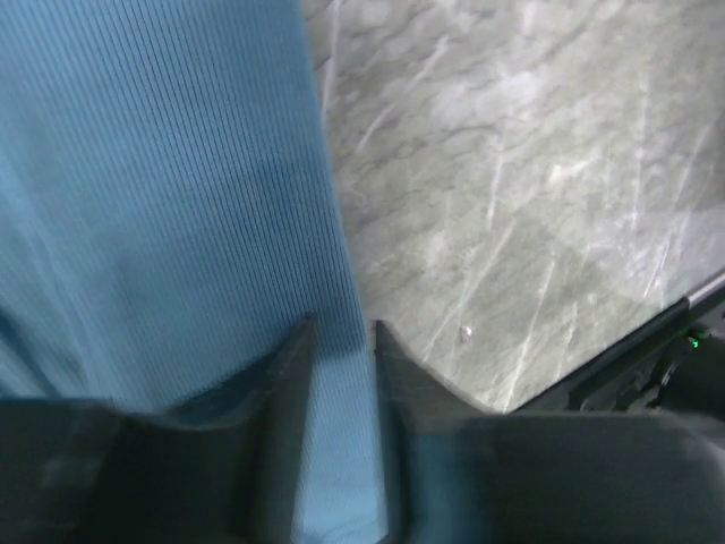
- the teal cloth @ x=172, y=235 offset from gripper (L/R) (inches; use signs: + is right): -1.8
